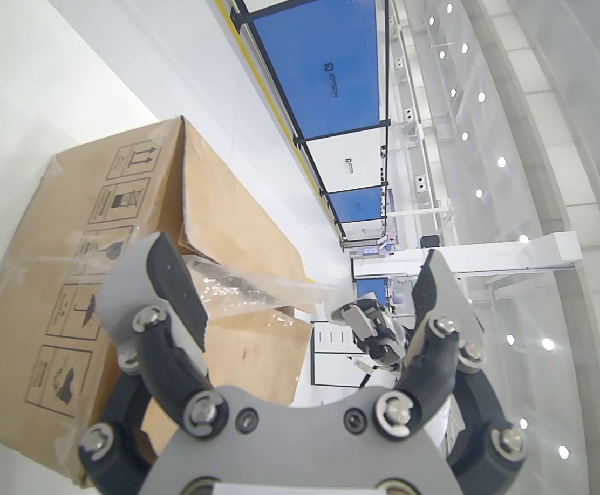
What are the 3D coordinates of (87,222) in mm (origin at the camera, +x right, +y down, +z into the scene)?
(-156, -18, 181)

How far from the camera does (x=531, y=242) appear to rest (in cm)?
453.9

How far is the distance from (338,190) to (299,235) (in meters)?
1.27

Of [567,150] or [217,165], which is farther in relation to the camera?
[567,150]

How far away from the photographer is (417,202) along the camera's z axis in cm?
609.6

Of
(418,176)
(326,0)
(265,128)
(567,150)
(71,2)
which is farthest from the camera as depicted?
(418,176)

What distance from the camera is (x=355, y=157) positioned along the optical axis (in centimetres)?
320.5

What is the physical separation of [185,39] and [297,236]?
6.652 feet

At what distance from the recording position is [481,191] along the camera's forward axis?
5721mm

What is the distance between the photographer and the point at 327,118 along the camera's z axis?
262.8cm

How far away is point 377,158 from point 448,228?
3901 millimetres

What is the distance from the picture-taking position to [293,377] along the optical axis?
0.40m

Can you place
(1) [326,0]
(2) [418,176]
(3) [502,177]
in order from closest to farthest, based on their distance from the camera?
(1) [326,0] < (3) [502,177] < (2) [418,176]

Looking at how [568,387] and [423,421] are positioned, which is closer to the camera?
[423,421]

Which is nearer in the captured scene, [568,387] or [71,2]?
[71,2]

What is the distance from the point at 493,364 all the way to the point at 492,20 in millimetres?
7046

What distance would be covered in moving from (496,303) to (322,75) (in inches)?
239.36

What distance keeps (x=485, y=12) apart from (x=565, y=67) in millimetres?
2001

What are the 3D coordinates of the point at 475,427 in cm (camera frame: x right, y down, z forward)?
(4.8, 5.0, 6.8)

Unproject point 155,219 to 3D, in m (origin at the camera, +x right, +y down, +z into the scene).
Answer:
(-0.096, -0.019, 0.168)

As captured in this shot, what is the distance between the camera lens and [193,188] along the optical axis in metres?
0.19

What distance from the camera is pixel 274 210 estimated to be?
235.1 cm

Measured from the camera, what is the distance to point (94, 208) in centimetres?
18.5
